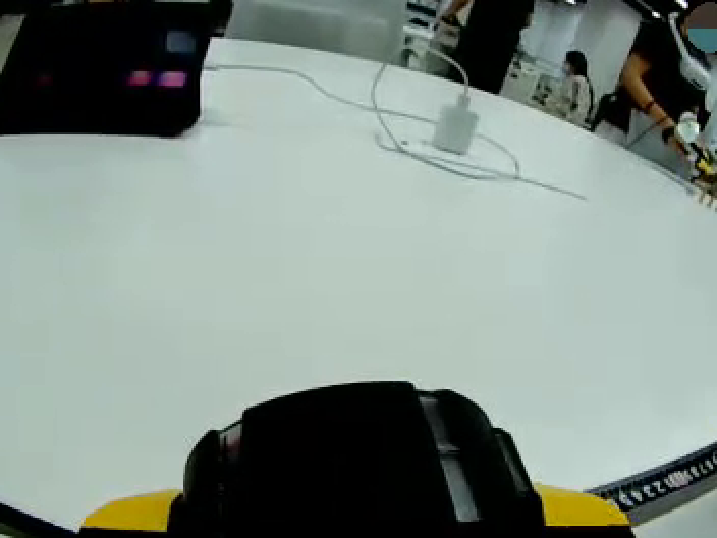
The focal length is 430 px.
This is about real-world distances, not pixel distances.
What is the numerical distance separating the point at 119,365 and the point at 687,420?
34.0cm

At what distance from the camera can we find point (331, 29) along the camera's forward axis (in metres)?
0.963

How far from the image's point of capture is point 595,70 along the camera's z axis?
15.665 feet

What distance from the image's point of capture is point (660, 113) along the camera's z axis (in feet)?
3.657

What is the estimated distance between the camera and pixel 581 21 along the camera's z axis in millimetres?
4771

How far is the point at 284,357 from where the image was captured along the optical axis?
0.194 metres

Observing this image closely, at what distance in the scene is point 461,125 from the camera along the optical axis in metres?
0.469

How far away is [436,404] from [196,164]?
30.3 cm

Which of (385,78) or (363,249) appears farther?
(385,78)

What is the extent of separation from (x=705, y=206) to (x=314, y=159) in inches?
47.05

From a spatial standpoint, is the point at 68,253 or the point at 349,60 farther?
the point at 349,60

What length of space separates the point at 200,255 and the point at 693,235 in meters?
0.795

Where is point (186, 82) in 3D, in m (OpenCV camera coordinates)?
(-0.161, -0.177, 0.357)

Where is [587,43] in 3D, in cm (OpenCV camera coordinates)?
(312.9, -317.9, 478.7)

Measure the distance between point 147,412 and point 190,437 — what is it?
21 mm

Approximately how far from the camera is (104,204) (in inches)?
10.04

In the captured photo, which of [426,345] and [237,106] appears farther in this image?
[237,106]

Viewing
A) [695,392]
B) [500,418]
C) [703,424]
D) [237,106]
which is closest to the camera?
[500,418]

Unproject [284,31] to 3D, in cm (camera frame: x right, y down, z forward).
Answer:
(-18.2, -58.1, 93.2)

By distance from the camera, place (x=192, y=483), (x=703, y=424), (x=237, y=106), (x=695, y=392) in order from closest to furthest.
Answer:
(x=192, y=483) → (x=703, y=424) → (x=695, y=392) → (x=237, y=106)

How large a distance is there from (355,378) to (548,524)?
0.413 ft

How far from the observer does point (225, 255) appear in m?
0.243

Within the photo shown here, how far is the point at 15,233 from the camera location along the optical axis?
210 mm
